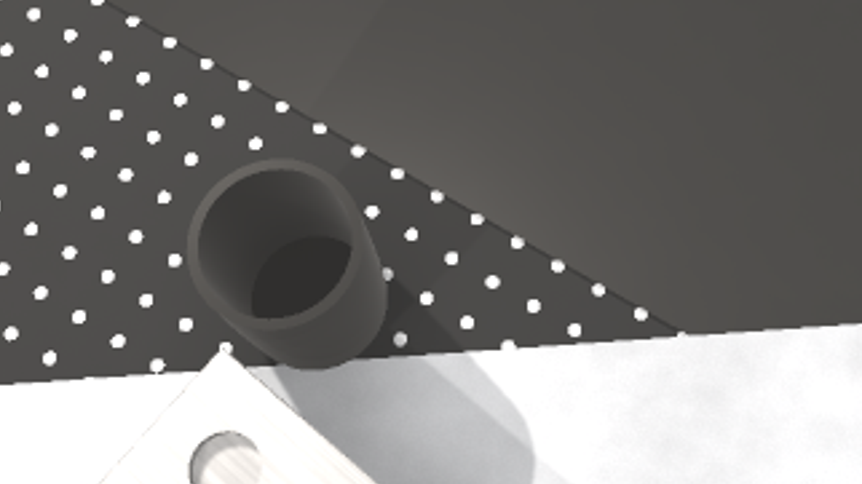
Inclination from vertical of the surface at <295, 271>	90°
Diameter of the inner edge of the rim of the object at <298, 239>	2.0 inches
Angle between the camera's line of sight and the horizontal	74°
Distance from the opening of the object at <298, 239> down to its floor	3.1 inches
